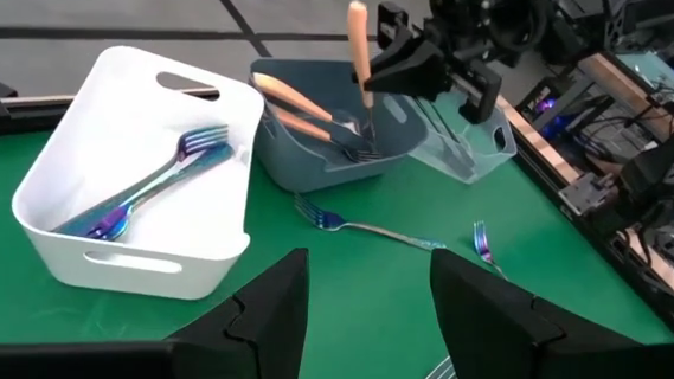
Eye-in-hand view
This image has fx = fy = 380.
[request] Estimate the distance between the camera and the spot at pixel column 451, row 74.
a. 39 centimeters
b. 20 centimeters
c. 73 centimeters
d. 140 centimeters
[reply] a. 39 centimeters
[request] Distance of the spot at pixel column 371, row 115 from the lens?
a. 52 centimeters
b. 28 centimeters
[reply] a. 52 centimeters
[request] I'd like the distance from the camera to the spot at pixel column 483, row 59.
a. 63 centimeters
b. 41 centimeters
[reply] b. 41 centimeters
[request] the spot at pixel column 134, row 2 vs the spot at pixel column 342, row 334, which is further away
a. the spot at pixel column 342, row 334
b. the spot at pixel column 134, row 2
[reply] b. the spot at pixel column 134, row 2
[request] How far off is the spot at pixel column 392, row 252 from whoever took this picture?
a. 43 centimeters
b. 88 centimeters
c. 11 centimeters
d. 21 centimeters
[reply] a. 43 centimeters
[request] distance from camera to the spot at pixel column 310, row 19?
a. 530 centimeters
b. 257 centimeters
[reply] b. 257 centimeters
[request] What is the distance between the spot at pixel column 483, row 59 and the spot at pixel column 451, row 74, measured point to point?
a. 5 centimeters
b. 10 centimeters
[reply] a. 5 centimeters
